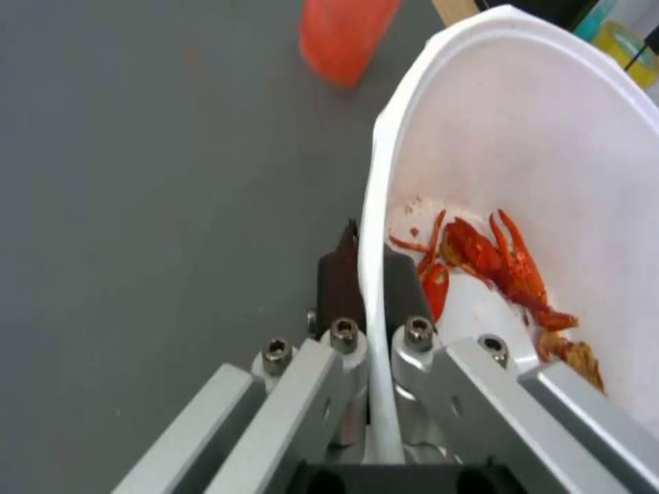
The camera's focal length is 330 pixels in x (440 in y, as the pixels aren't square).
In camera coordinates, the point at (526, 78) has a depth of 0.171 metres.
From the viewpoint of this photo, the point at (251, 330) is 0.166 metres away.
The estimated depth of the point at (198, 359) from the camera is 0.153 metres.
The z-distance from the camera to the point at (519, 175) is 0.203 metres.
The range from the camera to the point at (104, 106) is 0.181 metres.
